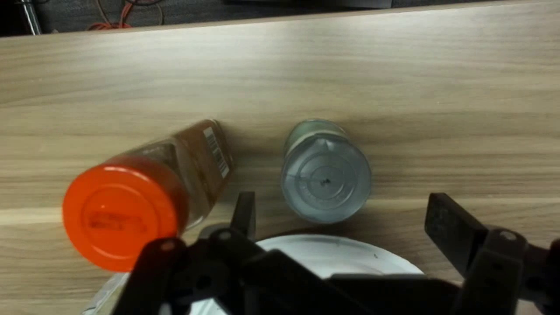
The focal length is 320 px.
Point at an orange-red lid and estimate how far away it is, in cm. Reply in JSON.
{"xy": [125, 206], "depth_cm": 11.8}
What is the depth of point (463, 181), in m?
0.220
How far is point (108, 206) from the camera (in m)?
0.118
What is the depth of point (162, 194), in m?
0.119
